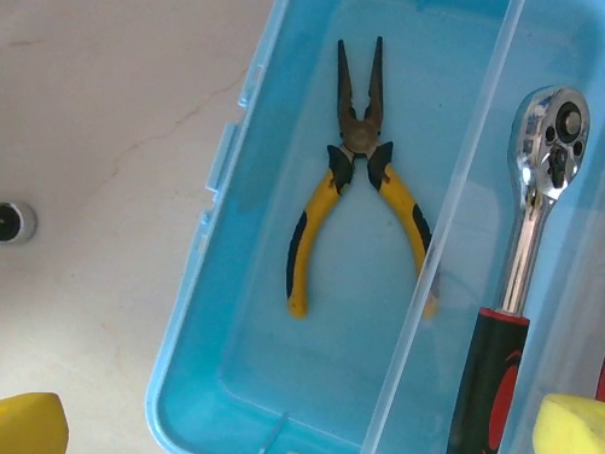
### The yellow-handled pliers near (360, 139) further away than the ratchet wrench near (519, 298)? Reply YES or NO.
YES

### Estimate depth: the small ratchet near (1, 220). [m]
Roughly 0.293 meters.

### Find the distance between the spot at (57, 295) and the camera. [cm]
29.8 centimeters or so.

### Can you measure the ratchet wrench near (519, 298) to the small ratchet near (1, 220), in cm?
Approximately 29.5 centimeters.

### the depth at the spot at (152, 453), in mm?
The spot at (152, 453) sits about 279 millimeters away.

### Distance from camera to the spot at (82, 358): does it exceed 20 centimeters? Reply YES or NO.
YES

